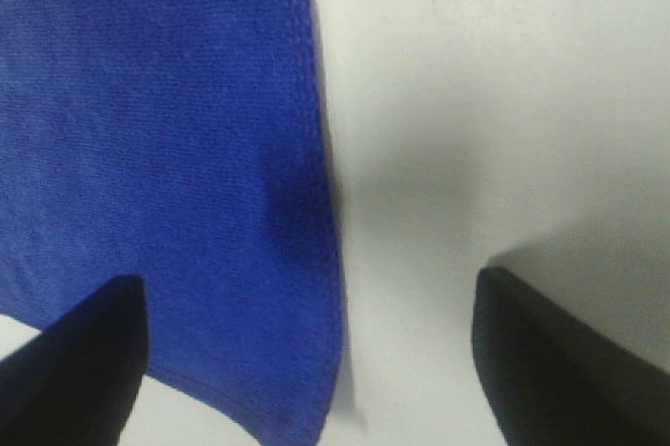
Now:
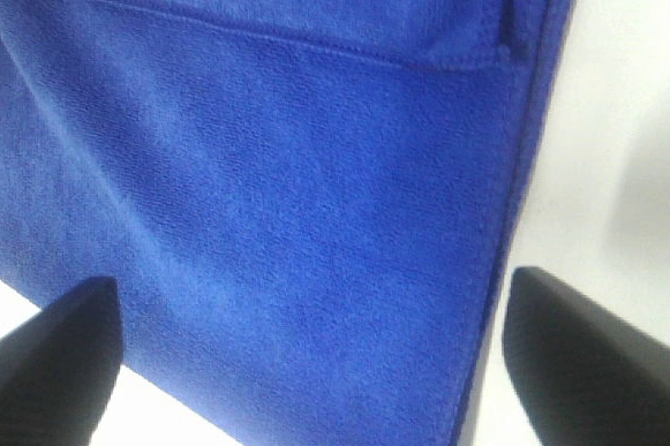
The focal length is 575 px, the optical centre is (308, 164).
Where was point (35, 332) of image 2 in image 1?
on the gripper
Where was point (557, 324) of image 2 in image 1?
on the gripper
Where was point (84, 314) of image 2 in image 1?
on the gripper
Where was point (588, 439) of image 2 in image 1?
on the gripper
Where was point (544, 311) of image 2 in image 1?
on the gripper
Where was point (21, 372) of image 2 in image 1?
on the gripper
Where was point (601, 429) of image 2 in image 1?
on the gripper
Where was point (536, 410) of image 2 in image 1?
on the gripper
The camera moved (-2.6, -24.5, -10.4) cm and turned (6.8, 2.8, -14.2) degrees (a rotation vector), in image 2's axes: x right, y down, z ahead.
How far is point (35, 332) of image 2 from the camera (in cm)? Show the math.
In image 1: it moves with the camera, so can't triangulate
Depth by eye ≈ 9.2 cm
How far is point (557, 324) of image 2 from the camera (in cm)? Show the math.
In image 1: it moves with the camera, so can't triangulate
Depth by eye ≈ 9.8 cm
